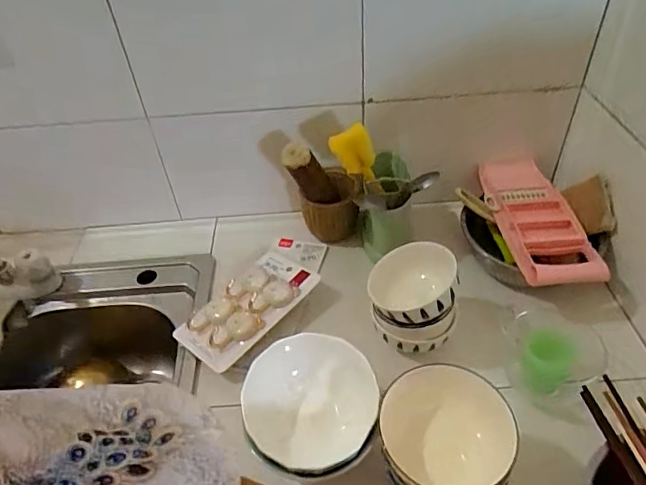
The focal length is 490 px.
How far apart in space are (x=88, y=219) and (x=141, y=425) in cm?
61.6

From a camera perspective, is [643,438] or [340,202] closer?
[643,438]

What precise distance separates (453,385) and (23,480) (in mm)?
379

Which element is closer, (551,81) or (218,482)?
(218,482)

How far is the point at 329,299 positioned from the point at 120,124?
1.326ft

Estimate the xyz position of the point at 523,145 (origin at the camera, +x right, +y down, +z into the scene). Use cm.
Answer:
(32.6, -15.7, 79.4)

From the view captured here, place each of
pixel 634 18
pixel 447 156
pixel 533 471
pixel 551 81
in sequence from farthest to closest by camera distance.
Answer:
pixel 447 156 → pixel 551 81 → pixel 634 18 → pixel 533 471

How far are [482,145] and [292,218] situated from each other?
0.346 metres

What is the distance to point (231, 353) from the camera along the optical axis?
0.633 metres

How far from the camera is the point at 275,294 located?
2.260 feet

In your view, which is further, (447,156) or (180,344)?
(447,156)

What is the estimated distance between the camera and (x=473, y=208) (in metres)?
0.756

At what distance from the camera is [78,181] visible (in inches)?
31.39

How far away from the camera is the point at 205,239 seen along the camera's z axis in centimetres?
87.6

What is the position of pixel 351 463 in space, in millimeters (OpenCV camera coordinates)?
(28, 218, 482)

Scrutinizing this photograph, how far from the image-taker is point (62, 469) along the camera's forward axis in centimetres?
26.7

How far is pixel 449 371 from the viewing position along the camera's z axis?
19.43 inches

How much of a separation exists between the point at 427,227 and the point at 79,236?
0.627 metres

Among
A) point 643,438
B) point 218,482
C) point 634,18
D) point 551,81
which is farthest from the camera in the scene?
point 551,81

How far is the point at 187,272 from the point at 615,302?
0.631 m

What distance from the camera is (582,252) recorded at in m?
0.652

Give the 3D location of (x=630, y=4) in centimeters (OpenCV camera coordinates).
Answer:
(39.3, -30.5, 62.5)

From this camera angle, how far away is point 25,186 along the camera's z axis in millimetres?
812
